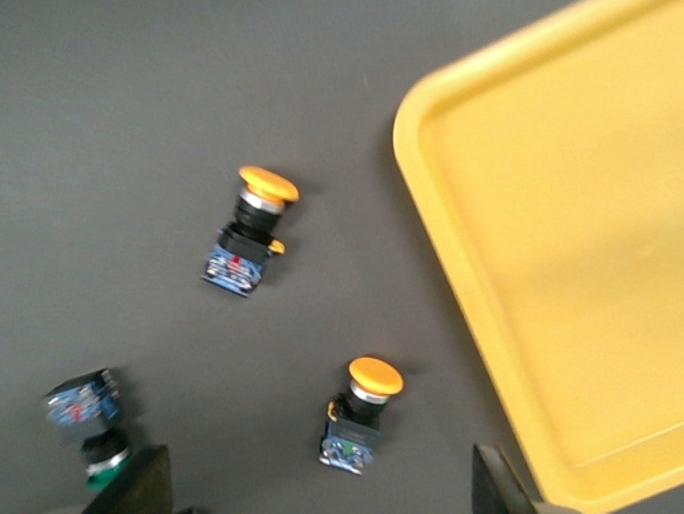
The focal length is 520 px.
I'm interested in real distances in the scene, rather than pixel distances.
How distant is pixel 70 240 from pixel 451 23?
281mm

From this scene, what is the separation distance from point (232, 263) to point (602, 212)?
245 millimetres

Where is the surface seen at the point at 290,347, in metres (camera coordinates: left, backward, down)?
(0.036, -0.360, 0.064)

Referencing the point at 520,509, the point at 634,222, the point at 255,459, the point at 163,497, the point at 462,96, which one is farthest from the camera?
the point at 255,459

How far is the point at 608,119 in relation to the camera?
1.087 feet

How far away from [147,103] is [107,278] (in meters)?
0.118

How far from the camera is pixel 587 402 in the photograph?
370mm

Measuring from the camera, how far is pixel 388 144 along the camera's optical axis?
33.3cm

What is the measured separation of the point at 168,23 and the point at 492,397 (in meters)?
0.328

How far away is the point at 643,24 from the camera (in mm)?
321

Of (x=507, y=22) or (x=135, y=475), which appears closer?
(x=135, y=475)

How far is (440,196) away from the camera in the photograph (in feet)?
1.019

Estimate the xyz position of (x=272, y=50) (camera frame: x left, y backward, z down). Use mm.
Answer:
(42, -321, -126)

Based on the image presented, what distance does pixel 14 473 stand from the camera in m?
0.376

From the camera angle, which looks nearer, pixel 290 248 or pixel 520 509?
pixel 520 509

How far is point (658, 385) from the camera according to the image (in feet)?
1.208

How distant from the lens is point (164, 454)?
0.146 metres

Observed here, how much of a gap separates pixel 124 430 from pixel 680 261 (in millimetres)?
411

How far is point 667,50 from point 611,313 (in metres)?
0.172

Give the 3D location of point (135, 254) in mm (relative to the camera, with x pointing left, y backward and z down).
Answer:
(138, -345, -2)

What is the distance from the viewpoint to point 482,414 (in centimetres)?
37.3

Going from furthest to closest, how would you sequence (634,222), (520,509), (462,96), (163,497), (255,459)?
(255,459) → (634,222) → (462,96) → (163,497) → (520,509)

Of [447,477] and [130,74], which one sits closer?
[130,74]
